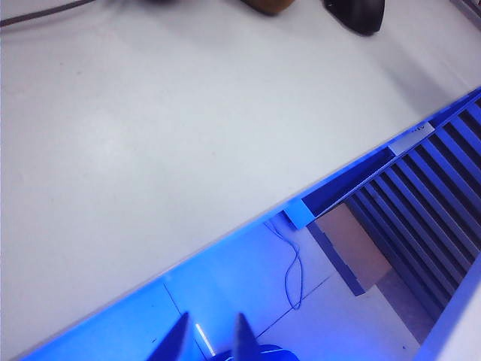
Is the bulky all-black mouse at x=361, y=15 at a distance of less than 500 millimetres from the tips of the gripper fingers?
yep
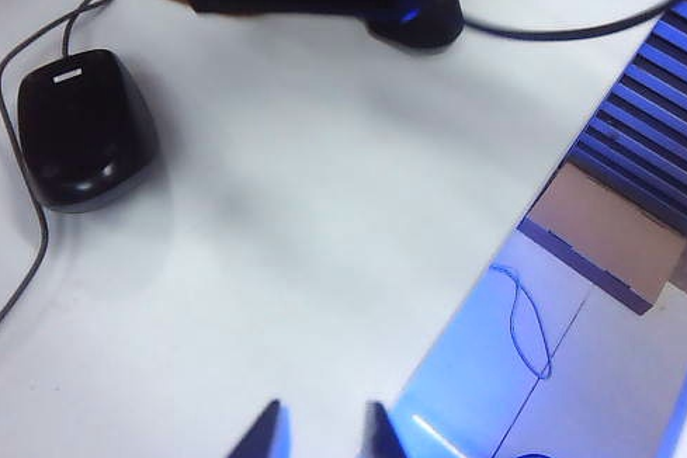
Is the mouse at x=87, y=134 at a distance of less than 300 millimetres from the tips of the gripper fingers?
yep
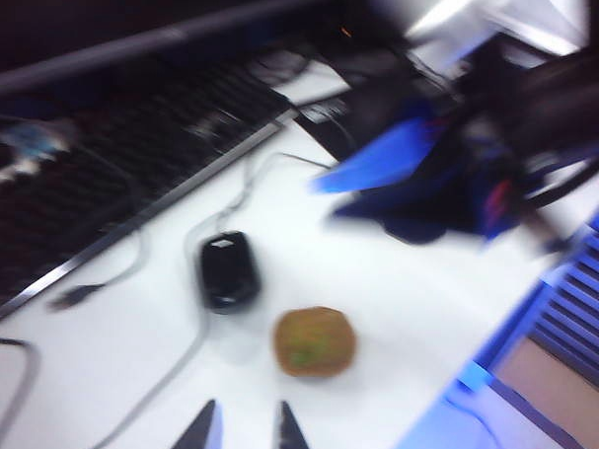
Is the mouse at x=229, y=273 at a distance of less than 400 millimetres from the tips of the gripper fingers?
yep
